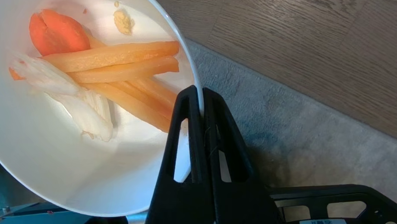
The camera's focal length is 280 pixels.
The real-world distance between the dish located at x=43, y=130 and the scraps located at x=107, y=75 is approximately 0.055 m.
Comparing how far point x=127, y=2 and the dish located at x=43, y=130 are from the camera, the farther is the dish located at x=43, y=130.
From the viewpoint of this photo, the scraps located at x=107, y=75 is 0.138 m away.
